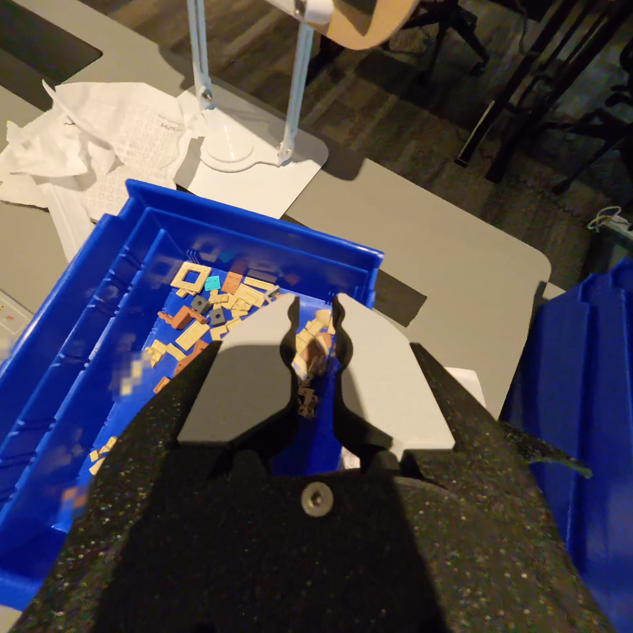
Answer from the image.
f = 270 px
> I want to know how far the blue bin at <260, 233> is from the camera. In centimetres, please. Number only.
22.3
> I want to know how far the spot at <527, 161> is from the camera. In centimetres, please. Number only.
147.3
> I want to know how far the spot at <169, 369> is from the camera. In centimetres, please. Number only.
26.2
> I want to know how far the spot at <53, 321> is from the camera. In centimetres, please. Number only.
18.0
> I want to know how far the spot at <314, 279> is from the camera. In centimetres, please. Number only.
26.4
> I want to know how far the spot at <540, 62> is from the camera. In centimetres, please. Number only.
175.7
